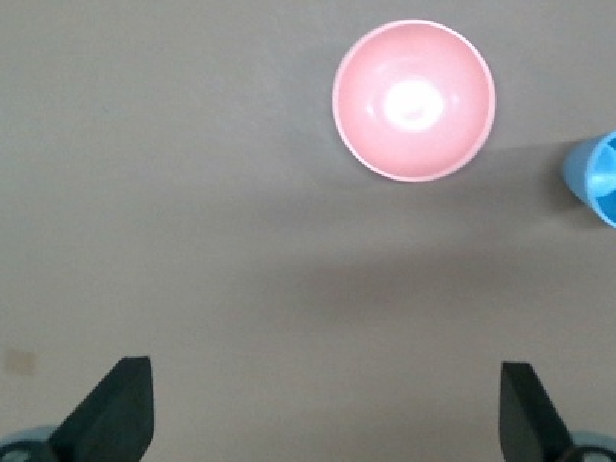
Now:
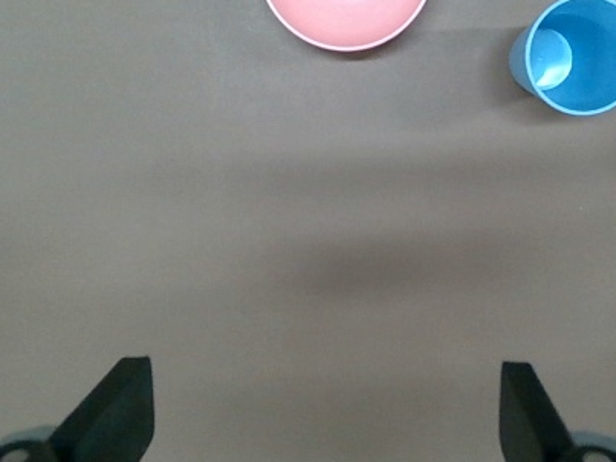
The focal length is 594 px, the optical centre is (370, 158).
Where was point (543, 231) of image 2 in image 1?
[607, 328]
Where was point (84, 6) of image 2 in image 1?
[174, 148]
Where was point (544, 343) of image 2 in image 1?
out of view
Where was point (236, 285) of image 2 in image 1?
[321, 395]
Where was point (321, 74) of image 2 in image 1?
[391, 196]
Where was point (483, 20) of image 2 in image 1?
[537, 138]
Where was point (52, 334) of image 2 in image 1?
[151, 450]
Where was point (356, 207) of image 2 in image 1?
[430, 316]
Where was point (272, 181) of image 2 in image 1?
[351, 296]
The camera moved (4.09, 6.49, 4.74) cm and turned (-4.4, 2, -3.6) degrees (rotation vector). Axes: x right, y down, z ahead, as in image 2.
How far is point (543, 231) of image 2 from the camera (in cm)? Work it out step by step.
Same point in image 1: (607, 328)
Lens distortion: small
Corrected for the turn = (607, 328) rotated by (4.4, -2, 3.6) degrees = (570, 291)
Disparity in y = 291 - 231 = 60 px
Pixels from centre = 291 - 158 = 133 px
Depth = (focal length × move down - pixels from centre × move ahead) / disparity = (594 × 6.49 - 133 × 4.74) / 60 = (3855.06 - 630.42) / 60 = 3224.64 / 60 = 53.7 cm
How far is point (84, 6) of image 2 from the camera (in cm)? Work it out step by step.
Same point in image 1: (174, 148)
Lens distortion: small
Corrected for the turn = (174, 148) rotated by (4.4, -2, 3.6) degrees = (152, 89)
Disparity in y = 89 - 6 = 83 px
Pixels from centre = 89 - 158 = -69 px
Depth = (focal length × move down - pixels from centre × move ahead) / disparity = (594 × 6.49 - (-69) × 4.74) / 83 = (3855.06 - (-327.06)) / 83 = 4182.12 / 83 = 50.4 cm
